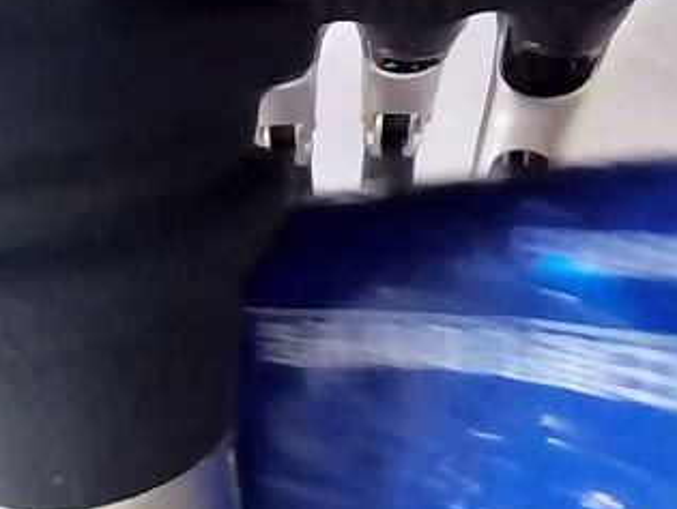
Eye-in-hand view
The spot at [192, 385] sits 65 millimetres from the camera.
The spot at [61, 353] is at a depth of 56 millimetres.
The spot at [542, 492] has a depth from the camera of 74 millimetres.
